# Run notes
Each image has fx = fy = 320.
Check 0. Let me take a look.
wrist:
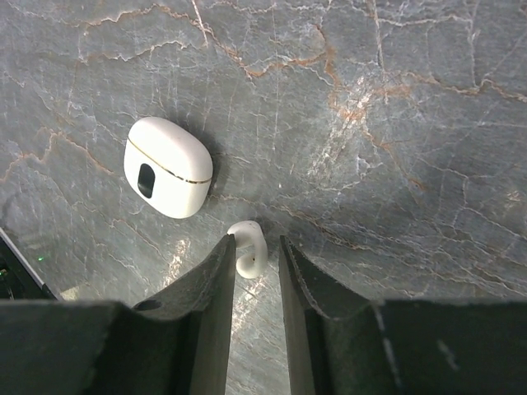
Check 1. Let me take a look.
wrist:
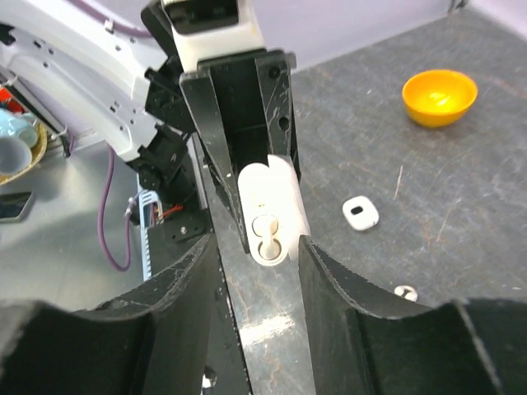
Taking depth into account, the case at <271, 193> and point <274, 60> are 8.5 centimetres apart.
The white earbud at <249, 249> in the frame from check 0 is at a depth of 16.3 centimetres.
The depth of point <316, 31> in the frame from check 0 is 12.4 centimetres.
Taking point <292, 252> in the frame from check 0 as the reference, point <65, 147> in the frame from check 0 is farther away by 12.6 centimetres.
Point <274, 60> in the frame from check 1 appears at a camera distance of 20.4 centimetres.
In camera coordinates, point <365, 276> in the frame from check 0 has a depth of 13.6 centimetres.
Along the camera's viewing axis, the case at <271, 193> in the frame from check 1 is 20.3 centimetres out.
